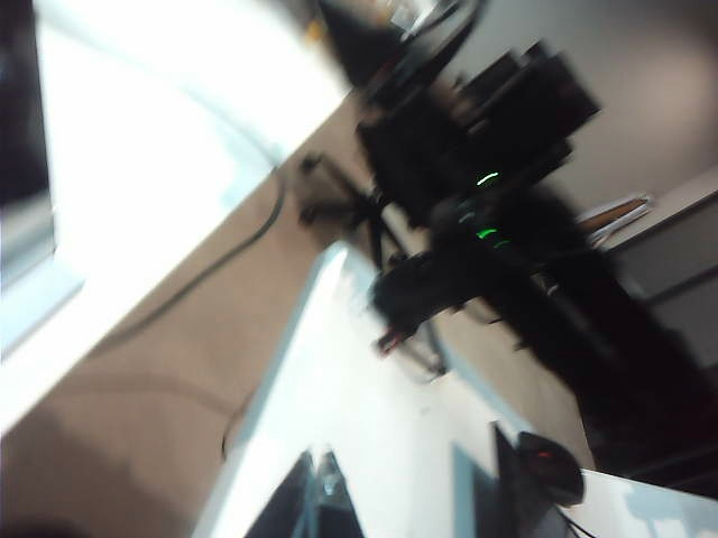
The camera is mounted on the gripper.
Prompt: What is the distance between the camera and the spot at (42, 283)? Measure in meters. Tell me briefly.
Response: The spot at (42, 283) is at a depth of 0.244 meters.

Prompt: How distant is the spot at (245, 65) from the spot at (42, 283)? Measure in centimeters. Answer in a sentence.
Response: The actual distance between the spot at (42, 283) and the spot at (245, 65) is close to 40.4 centimeters.

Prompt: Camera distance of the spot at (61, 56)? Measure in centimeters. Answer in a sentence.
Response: The camera is separated from the spot at (61, 56) by 35.1 centimeters.

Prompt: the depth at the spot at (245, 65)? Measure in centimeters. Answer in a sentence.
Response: Measured from the camera, the spot at (245, 65) is 57.2 centimeters away.

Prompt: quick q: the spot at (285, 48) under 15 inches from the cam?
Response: no

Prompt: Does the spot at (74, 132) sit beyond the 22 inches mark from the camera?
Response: no

